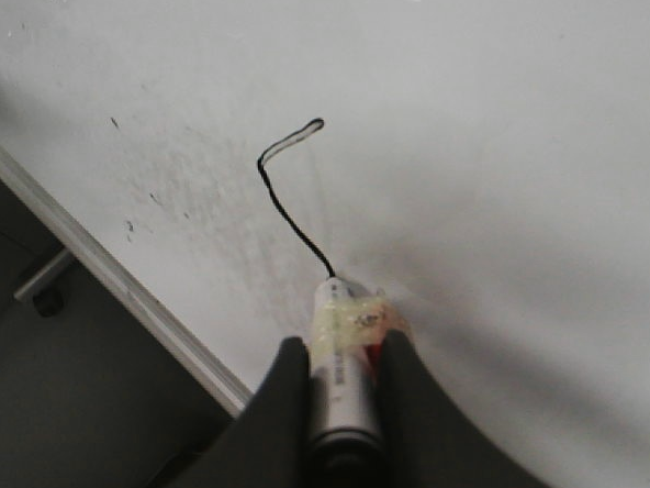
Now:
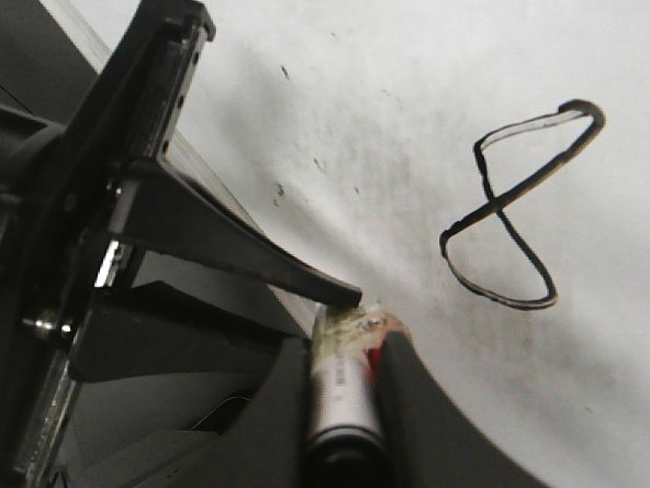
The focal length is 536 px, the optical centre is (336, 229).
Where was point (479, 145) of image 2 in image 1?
[260, 163]
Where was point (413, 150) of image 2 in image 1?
[218, 174]
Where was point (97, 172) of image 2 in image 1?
out of view
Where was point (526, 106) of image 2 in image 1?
[283, 127]
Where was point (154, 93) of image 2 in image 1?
moved
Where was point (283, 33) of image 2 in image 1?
[107, 89]
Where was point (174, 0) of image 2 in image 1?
moved
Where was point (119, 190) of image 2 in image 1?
out of view
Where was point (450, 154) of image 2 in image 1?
[243, 173]
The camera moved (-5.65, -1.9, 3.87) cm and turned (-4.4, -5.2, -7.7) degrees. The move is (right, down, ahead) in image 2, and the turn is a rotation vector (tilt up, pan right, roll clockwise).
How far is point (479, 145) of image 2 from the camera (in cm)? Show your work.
In image 1: (260, 163)
Lens distortion: small
Corrected for the turn = (260, 163) rotated by (4.4, 5.2, 7.7) degrees = (321, 115)
Parallax in x = 321 - 479 = -158 px
Pixels from centre = 321 - 336 = -15 px
Depth = (focal length × move right - pixels from centre × move ahead) / parallax = (536 × (-5.65) - (-15) × 3.87) / (-158) = (-3028.4 - (-58.05)) / (-158) = -2970.35 / (-158) = 18.8 cm
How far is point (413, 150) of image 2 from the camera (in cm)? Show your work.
In image 1: (218, 174)
Lens distortion: small
Corrected for the turn = (218, 174) rotated by (4.4, 5.2, 7.7) degrees = (278, 121)
Parallax in x = 278 - 413 = -135 px
Pixels from centre = 278 - 336 = -58 px
Depth = (focal length × move right - pixels from centre × move ahead) / parallax = (536 × (-5.65) - (-58) × 3.87) / (-135) = (-3028.4 - (-224.46)) / (-135) = -2803.94 / (-135) = 20.8 cm
